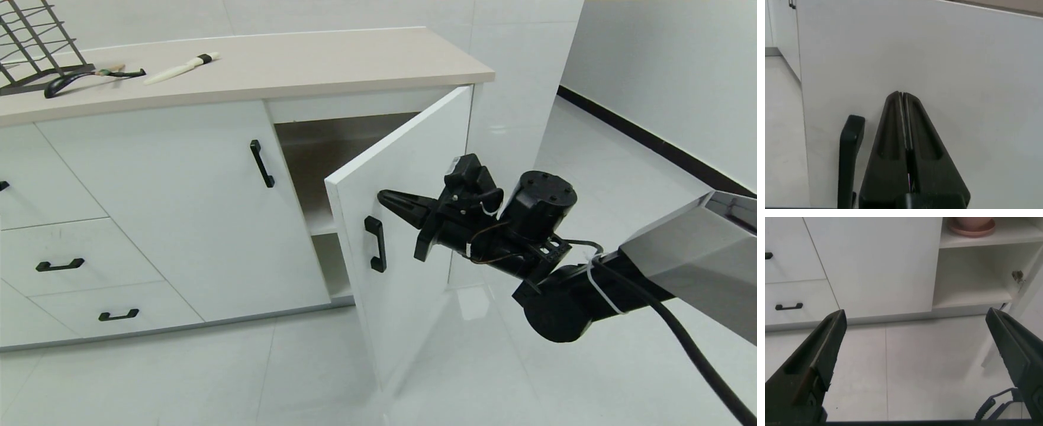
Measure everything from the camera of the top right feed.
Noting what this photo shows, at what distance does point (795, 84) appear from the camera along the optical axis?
5.399ft

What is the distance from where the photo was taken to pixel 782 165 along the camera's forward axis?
0.905m

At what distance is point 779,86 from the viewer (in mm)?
1568

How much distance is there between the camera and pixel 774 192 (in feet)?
2.552

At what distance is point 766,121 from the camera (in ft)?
3.789

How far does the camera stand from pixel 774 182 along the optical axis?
817mm

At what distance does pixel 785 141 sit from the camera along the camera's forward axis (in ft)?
3.416
